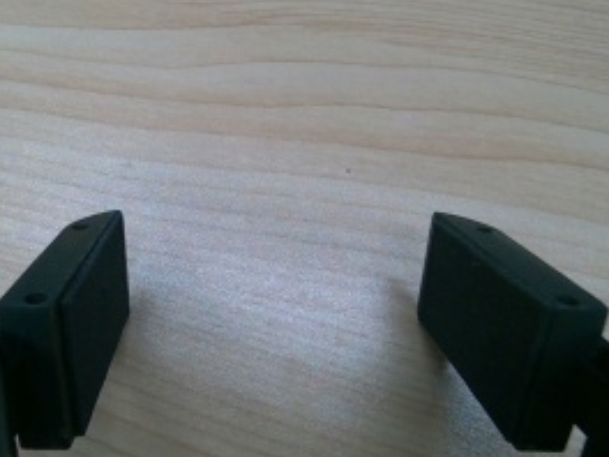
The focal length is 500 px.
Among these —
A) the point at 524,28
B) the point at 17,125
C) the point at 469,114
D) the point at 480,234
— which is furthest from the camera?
the point at 524,28

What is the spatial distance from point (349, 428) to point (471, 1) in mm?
136

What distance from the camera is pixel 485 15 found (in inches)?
6.44

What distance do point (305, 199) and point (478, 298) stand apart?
0.170 ft

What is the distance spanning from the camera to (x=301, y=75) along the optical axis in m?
0.142

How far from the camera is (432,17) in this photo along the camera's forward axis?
160mm

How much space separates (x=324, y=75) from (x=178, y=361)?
0.088m

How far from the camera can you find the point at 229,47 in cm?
14.4

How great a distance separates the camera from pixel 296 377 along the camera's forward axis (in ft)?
0.331

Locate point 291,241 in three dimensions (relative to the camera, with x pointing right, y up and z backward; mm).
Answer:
(-3, -3, -116)

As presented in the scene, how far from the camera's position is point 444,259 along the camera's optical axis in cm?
8.9

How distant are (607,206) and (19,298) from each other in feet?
0.434

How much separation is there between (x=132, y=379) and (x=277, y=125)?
73mm

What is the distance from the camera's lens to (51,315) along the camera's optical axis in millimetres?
59

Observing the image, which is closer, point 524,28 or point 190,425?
point 190,425

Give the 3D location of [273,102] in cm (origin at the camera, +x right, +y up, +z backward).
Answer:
(-0.9, 3.4, -13.5)

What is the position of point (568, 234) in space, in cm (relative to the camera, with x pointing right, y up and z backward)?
(6.1, -0.1, -12.7)

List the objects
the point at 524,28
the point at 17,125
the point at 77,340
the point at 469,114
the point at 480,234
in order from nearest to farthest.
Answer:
the point at 77,340
the point at 480,234
the point at 17,125
the point at 469,114
the point at 524,28

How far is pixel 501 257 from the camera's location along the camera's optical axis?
0.080 meters

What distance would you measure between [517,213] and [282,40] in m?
0.079

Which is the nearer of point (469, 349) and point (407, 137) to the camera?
point (469, 349)

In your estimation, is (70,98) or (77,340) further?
(70,98)

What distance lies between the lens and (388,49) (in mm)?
151
